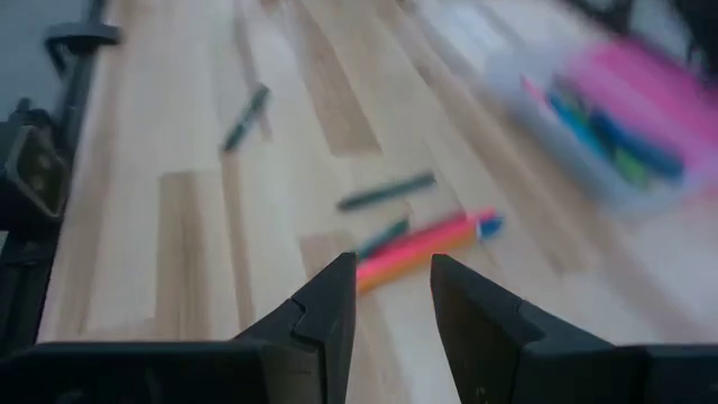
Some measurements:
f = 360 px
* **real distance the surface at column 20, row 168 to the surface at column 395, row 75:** 32.9 centimeters.
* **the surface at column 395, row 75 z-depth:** 40.4 centimeters.
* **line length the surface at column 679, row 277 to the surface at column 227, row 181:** 35.7 centimeters.
